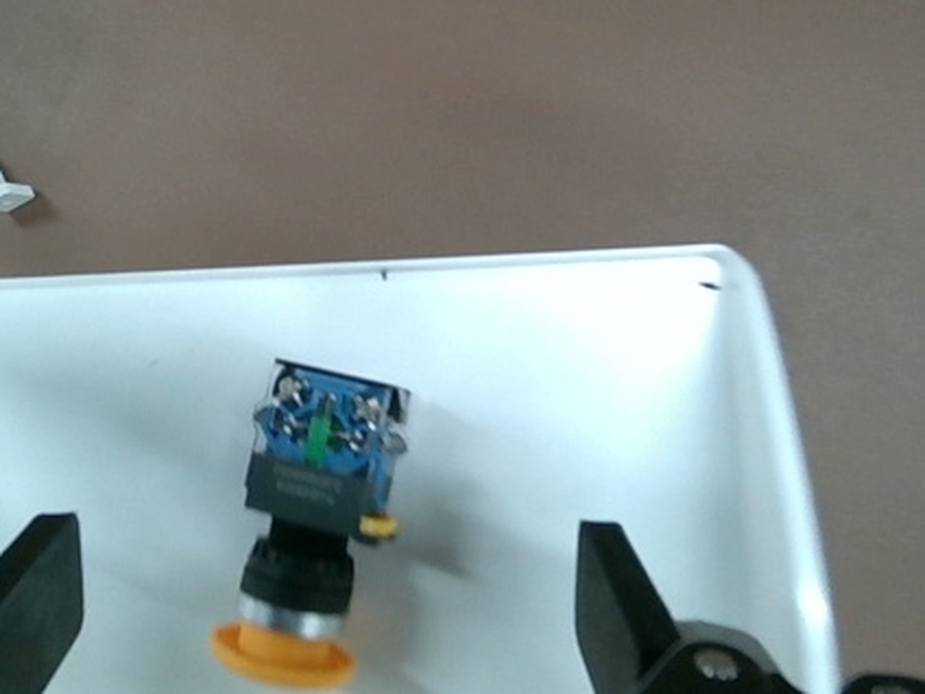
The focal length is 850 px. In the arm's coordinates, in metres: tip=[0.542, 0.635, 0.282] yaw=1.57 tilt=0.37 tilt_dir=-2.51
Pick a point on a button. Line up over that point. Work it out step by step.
Button: pixel (321, 465)
Where the gripper would land: (414, 489)
Offset right in the picture: about -0.019 m
Offset up in the picture: about 0.009 m
Picture right, in the arm's axes = (cos(yaw), sin(yaw)) = (cos(1.57), sin(1.57)) = (0.001, 1.000)
Picture up, in the arm's axes = (-sin(yaw), cos(yaw)) = (-1.000, 0.001)
Move = offset right * picture right + offset up * picture up = -0.019 * (0.001, 1.000) + 0.009 * (-1.000, 0.001) = (-0.009, -0.019) m
New position = tip + move = (0.542, 0.635) + (-0.009, -0.019) = (0.533, 0.616) m
Length of the move = sqrt((-0.009)^2 + (-0.019)^2) = 0.021 m
Lined up to begin with (within 0.02 m)? 0.021 >= 0.02, so no
